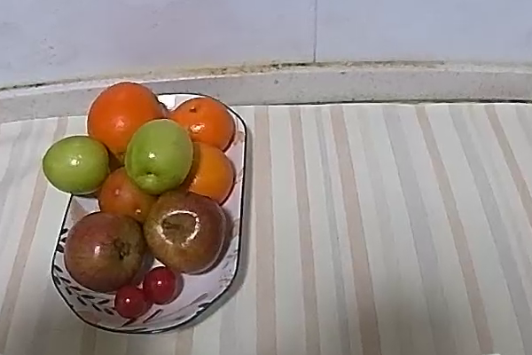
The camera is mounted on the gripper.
Input: Which border of the image, right or left, is farther from the small round glossy red fruit at (159, 284)?
Output: right
Input: In standard image coordinates, is the x value of the brown fruit at (105, 248) less than half the image width?
Output: yes
